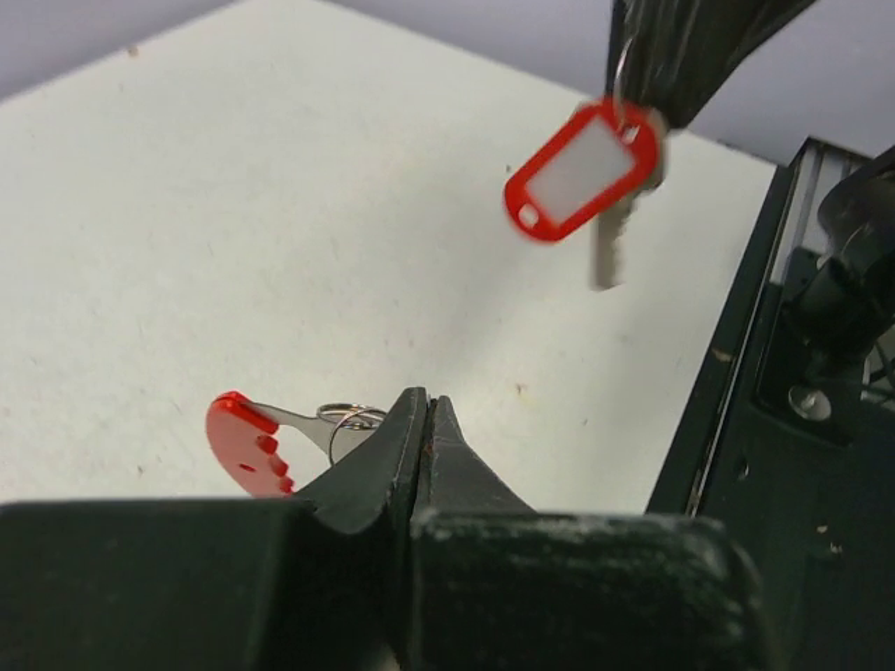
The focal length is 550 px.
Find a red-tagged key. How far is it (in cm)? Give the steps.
Pixel: (602, 154)
Endpoints: (551, 138), (614, 201)
Apparent size = sqrt((614 - 551)^2 + (201 - 138)^2) = 89 px
Physical size ≈ 2.3 cm
Depth = focal length * physical size / apparent size = 550 * 2.3 / 89 = 14.2 cm
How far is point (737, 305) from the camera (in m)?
0.46
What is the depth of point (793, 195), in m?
0.57
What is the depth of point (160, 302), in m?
0.41
